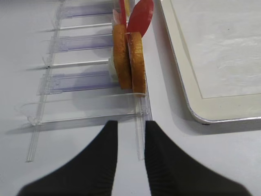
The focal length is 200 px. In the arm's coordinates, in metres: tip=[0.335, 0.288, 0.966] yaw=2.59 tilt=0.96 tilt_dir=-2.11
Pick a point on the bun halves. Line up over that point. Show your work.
Bun halves: at (130, 57)
Where the gripper would land: (134, 181)
Error right in the picture ≈ -0.002 m
Error up in the picture ≈ 0.133 m
Picture right, in the arm's axes = (cos(yaw), sin(yaw)) = (cos(2.59), sin(2.59)) = (-0.852, 0.524)
Picture up, in the arm's axes = (-sin(yaw), cos(yaw)) = (-0.524, -0.852)
Move = error right · picture right + error up · picture up = -0.002 · (-0.852, 0.524) + 0.133 · (-0.524, -0.852) = (-0.068, -0.114) m
New position = tip + move = (0.335, 0.288) + (-0.068, -0.114) = (0.267, 0.174) m
Distance to move = √((-0.068)² + (-0.114)²) = 0.133 m
Lined up already (within 0.02 m)? 0.133 ≥ 0.02, so no
